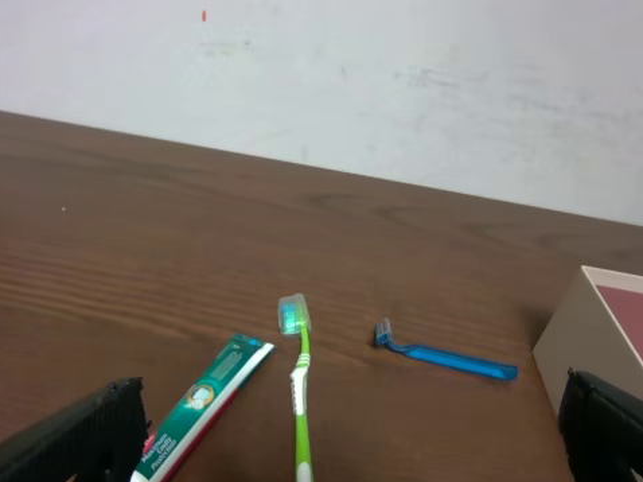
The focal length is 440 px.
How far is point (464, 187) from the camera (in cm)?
62.1
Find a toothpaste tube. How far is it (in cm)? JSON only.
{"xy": [184, 426], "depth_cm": 23.9}
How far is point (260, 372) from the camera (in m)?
0.30
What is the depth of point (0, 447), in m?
0.06
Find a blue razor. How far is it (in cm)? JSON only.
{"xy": [463, 362], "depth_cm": 33.3}
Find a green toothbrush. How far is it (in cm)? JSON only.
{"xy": [295, 323], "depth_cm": 33.2}
